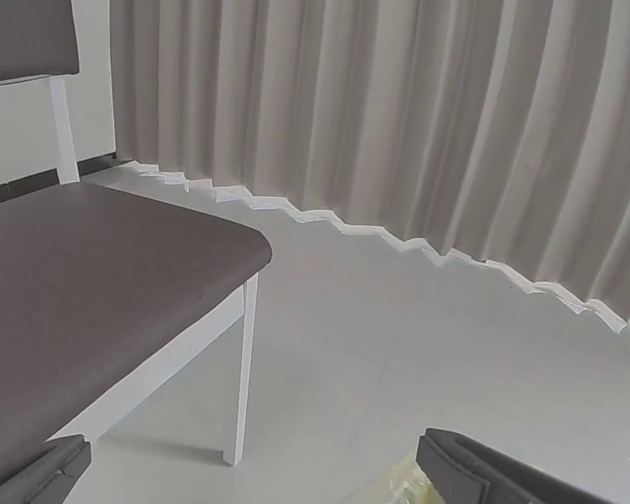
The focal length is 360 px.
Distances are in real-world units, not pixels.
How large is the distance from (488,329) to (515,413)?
35.9 cm

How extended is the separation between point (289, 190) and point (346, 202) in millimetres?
325

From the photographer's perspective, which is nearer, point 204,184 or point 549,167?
point 549,167

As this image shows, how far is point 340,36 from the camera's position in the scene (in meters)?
1.439

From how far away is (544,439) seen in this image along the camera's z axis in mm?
830

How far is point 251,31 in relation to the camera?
1594mm

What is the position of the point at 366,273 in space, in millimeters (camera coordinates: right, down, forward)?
(195, 79, 1383)

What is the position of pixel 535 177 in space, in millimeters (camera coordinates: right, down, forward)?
(897, -297, 1401)

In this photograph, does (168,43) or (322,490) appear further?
(168,43)

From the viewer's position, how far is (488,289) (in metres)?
1.457

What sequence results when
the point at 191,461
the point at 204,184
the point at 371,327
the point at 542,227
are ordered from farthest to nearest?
the point at 204,184
the point at 542,227
the point at 371,327
the point at 191,461

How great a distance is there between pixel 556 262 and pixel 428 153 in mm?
706

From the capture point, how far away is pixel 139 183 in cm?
180.0

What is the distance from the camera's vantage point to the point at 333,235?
1.602 metres

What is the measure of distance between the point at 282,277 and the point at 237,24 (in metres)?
1.240

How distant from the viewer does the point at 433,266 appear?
153.6cm

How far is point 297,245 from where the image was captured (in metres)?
1.469

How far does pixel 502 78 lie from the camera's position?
1.289 meters

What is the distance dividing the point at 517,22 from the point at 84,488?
1.866 m

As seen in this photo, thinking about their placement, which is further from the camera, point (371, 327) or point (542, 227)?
point (542, 227)

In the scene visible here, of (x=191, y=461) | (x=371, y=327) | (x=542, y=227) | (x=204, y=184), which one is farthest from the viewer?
(x=204, y=184)

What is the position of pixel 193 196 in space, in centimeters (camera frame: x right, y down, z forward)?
(-59.3, -28.0, 174.5)

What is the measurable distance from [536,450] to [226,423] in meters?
0.760
